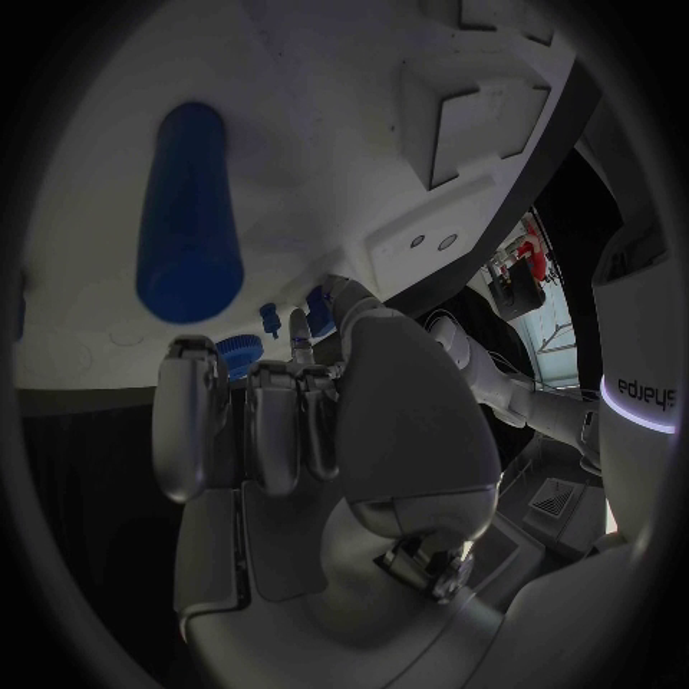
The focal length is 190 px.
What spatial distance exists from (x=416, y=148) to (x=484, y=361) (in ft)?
1.426

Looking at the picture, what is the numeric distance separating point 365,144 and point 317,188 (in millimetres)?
27

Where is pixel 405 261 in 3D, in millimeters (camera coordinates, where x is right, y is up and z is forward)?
(64, 64, 174)

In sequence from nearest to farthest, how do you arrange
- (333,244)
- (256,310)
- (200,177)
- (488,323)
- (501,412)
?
(200,177)
(333,244)
(256,310)
(501,412)
(488,323)

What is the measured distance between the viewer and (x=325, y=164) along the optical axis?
6.7 centimetres

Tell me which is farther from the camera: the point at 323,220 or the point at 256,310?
the point at 256,310

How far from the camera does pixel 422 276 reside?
24.8cm

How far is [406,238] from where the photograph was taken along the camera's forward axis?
133mm

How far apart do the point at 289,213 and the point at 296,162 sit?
0.023 m

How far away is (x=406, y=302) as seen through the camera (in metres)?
0.366

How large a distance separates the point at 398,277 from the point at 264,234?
16.2 centimetres

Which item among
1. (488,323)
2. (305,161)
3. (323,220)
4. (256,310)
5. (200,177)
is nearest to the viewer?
(200,177)

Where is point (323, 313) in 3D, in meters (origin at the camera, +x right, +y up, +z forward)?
(-0.012, 0.018, 0.140)

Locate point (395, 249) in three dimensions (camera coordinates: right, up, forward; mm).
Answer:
(44, 60, 140)

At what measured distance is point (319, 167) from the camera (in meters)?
0.067

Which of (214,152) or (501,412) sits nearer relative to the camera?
(214,152)

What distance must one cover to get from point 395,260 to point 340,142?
0.364 feet

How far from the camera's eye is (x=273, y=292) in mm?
134

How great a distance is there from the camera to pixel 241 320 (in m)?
0.146

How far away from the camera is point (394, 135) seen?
0.208ft

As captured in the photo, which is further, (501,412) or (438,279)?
(501,412)

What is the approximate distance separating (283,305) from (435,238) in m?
0.143

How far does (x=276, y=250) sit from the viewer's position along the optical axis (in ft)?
0.329
